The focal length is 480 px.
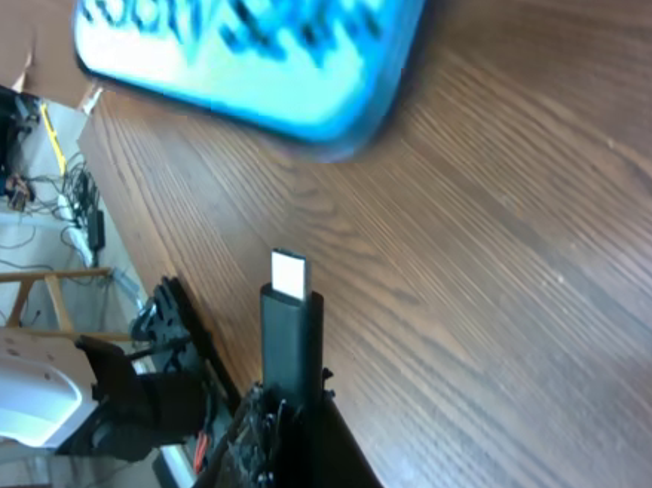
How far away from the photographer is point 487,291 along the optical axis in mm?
341

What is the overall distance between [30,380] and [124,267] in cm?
216.1

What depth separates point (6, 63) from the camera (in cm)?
68.8

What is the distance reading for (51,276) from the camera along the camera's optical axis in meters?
2.222

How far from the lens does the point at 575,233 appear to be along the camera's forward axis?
31.2 centimetres

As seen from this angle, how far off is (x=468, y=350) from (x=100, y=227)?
2.525m

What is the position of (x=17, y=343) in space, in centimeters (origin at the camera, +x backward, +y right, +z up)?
(-31.5, -20.9, -6.7)

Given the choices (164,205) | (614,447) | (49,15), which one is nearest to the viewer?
(614,447)

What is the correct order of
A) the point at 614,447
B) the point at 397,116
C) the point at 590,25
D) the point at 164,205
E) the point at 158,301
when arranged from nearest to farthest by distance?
the point at 614,447 < the point at 590,25 < the point at 397,116 < the point at 158,301 < the point at 164,205

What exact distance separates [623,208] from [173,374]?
0.383m

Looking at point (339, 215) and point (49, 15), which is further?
point (49, 15)

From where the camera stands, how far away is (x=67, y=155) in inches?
114.77

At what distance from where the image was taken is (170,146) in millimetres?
626

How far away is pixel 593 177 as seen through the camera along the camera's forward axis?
30.9 centimetres

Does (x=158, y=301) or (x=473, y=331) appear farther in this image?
(x=158, y=301)

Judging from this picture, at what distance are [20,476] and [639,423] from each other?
2761mm

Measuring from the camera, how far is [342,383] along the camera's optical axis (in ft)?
1.330

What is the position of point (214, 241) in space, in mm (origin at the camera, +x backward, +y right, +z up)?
(-539, -126, 4)

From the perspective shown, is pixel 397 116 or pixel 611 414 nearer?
pixel 611 414

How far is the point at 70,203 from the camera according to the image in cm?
274.9

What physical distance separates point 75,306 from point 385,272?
2.616 metres

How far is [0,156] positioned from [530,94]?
4063 millimetres

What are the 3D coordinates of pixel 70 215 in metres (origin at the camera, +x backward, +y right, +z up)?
(-2.724, -1.490, 0.165)
